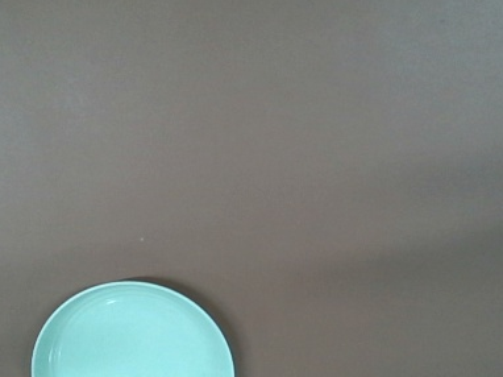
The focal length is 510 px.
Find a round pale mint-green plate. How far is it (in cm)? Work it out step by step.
Location: (134, 373)
Edge pixels: (32, 375), (233, 375)
Size in the image = 233 - 32 = 201 px
True size ~ 19.8 cm
Depth = focal length * true size / size in the image = 510 * 19.8 / 201 = 50.2 cm
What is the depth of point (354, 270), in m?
0.485
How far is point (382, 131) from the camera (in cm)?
45.7
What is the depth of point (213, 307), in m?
0.500
